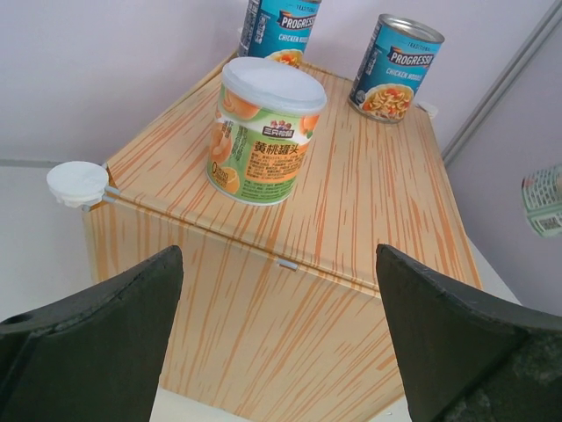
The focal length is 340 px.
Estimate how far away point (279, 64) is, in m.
0.263
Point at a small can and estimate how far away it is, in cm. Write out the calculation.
Location: (402, 48)
Edges: (364, 58), (422, 81)
Apparent size = sqrt((422 - 364)**2 + (81 - 58)**2) = 62 px
Physical size ~ 7.9 cm
Depth = focal length * physical size / apparent size = 340 * 7.9 / 62 = 43.3 cm
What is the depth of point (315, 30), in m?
0.620
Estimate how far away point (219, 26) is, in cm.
57.2
